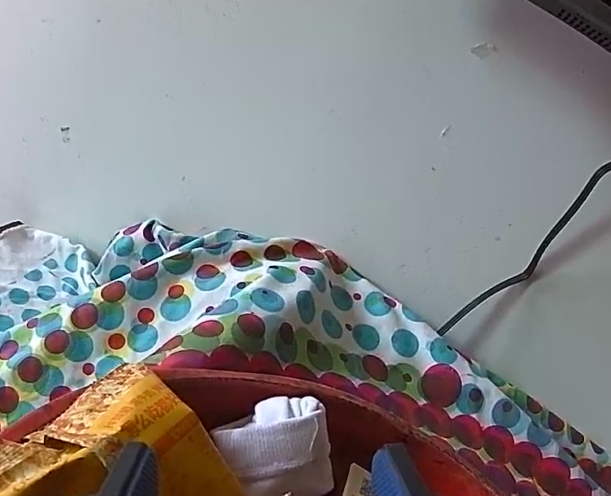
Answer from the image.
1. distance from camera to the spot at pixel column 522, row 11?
13.8 in
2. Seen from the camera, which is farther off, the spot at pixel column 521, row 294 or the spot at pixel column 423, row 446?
the spot at pixel column 521, row 294
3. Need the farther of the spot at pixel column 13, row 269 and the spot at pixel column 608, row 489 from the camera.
the spot at pixel column 13, row 269
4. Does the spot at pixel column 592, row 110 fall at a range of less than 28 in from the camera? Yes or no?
yes
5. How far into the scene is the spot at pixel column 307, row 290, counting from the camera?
14.6 in
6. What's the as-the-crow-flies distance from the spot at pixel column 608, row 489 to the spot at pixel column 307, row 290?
14.2 in
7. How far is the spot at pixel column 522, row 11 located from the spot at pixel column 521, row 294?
9.5 in
